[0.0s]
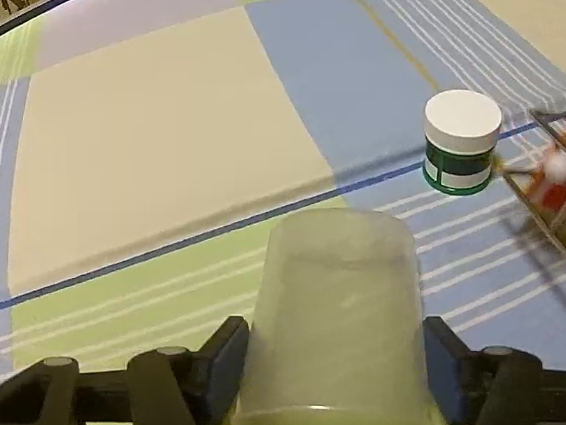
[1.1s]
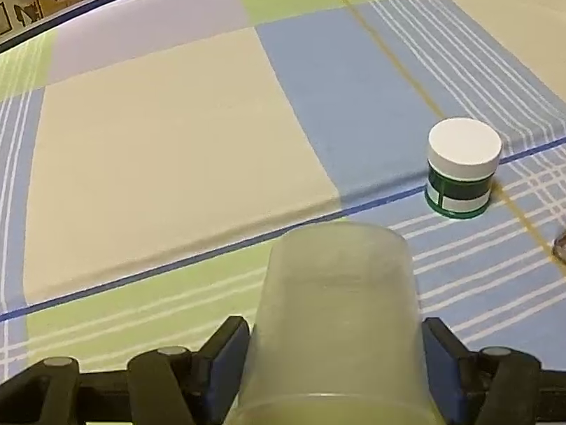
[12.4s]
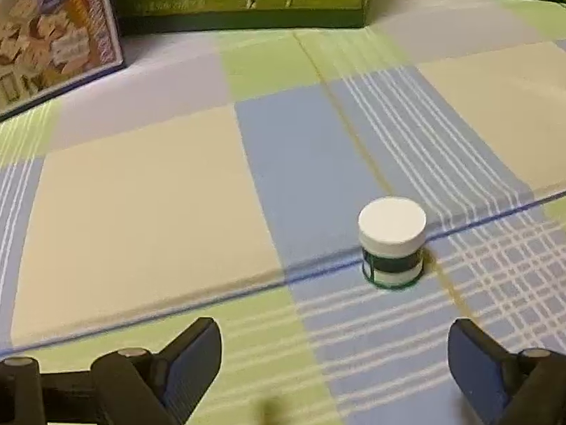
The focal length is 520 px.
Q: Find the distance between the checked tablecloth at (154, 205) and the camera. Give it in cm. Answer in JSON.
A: {"value_cm": 29.3}
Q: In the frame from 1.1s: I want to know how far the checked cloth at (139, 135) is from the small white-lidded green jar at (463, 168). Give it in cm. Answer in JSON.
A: {"value_cm": 16.5}
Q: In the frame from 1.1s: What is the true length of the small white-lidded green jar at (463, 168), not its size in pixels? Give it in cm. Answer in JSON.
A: {"value_cm": 4.3}
